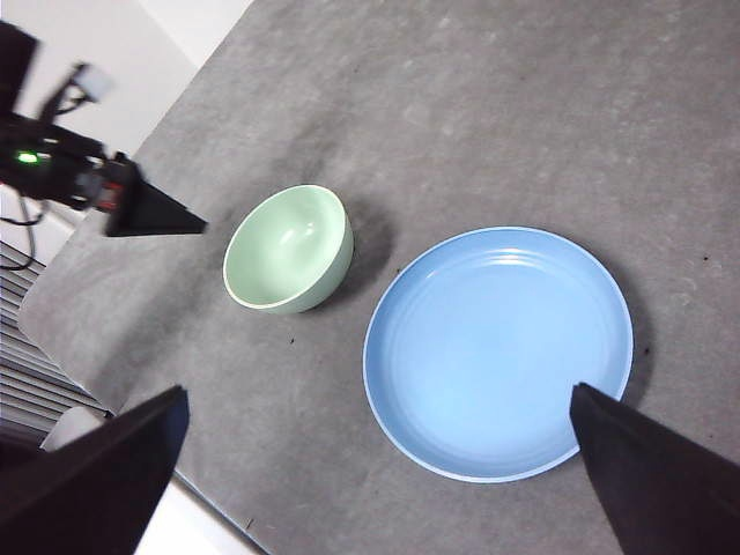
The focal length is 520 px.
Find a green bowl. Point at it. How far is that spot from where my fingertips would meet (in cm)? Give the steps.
Where the fingertips would meet: pixel (383, 401), depth ≈ 12.3 cm
Green bowl: pixel (287, 250), depth ≈ 55.8 cm
Forward = object depth - fingertip depth = 55.8 - 12.3 = 43.5 cm
Right of the fingertips ≈ -10.0 cm
Down from the fingertips ≈ -5.7 cm
Distance = sqrt(forward^2 + right^2 + down^2) = sqrt(43.5^2 + (-10.0)^2 + (-5.7)^2) = 45.0 cm
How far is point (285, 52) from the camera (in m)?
0.76
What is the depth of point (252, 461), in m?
0.45
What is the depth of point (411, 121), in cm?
57.2
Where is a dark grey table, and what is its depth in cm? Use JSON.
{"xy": [487, 126], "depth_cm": 51.9}
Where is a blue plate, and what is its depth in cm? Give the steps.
Position in the image: (500, 350)
Opposite edges: (411, 457), (581, 247)
Size in pixels = sqrt((581 - 411)^2 + (457 - 247)^2) = 270 px
Actual size ≈ 19.5 cm
Depth = focal length * actual size / size in pixels = 520 * 19.5 / 270 = 37.6 cm
